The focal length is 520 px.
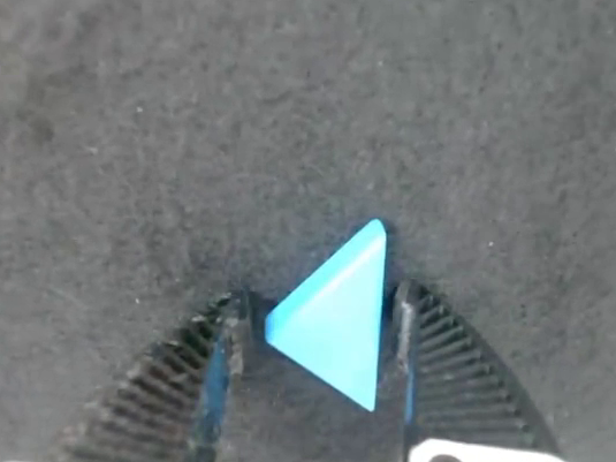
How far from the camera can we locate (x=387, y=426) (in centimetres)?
14.8

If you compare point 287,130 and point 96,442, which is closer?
point 96,442

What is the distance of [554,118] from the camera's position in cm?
11.2

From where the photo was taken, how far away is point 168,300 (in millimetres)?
117

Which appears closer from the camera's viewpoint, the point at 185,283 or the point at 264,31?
the point at 264,31

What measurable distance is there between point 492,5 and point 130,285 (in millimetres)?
92

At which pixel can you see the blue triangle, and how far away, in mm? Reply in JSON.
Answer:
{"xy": [333, 316], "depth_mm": 119}

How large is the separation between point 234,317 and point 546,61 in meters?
0.08

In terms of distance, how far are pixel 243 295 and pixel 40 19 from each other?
0.219ft

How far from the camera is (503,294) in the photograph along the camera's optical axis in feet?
0.43

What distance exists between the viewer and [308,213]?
0.11 m

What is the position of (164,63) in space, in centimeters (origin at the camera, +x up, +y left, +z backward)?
(3.0, 2.6, -9.4)

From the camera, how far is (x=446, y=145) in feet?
0.36

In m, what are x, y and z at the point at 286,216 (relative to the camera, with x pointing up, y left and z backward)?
(0.003, 0.005, -0.112)

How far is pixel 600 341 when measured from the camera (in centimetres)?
14.5

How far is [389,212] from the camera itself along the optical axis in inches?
4.55

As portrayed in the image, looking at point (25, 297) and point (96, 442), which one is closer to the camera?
point (96, 442)

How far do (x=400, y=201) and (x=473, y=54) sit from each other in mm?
32
